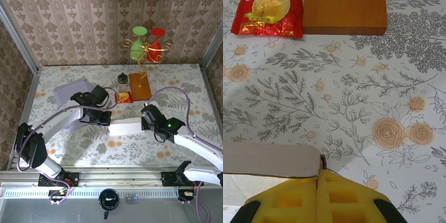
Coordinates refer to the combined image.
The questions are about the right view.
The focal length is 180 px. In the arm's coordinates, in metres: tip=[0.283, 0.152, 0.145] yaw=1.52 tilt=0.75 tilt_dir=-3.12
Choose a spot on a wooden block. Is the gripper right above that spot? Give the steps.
Wooden block: pixel (344, 16)
Where the gripper would land: (323, 174)
Gap right in the image ≈ 0.038 m
Gap up in the image ≈ 0.214 m
Image right, in the arm's axes = (cos(yaw), sin(yaw)) = (cos(1.52), sin(1.52)) = (0.051, 0.999)
Image up, in the arm's axes = (-sin(yaw), cos(yaw)) = (-0.999, 0.051)
Move = gap right * image right + gap up * image up = 0.038 * (0.051, 0.999) + 0.214 * (-0.999, 0.051) = (-0.212, 0.049) m
New position = tip + move = (0.283, 0.152) + (-0.212, 0.049) = (0.071, 0.201) m
Distance to move = sqrt((-0.212)^2 + 0.049^2) = 0.218 m
Lined up (within 0.02 m)? 0.218 >= 0.02, so no
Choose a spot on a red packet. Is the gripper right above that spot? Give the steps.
Red packet: pixel (268, 17)
Where the gripper would land: (323, 174)
Gap right in the image ≈ -0.073 m
Gap up in the image ≈ 0.221 m
Image right, in the arm's axes = (cos(yaw), sin(yaw)) = (cos(1.52), sin(1.52)) = (0.051, 0.999)
Image up, in the arm's axes = (-sin(yaw), cos(yaw)) = (-0.999, 0.051)
Move = gap right * image right + gap up * image up = -0.073 * (0.051, 0.999) + 0.221 * (-0.999, 0.051) = (-0.225, -0.062) m
New position = tip + move = (0.283, 0.152) + (-0.225, -0.062) = (0.058, 0.090) m
Distance to move = sqrt((-0.225)^2 + (-0.062)^2) = 0.233 m
Lined up (within 0.02 m)? 0.233 >= 0.02, so no
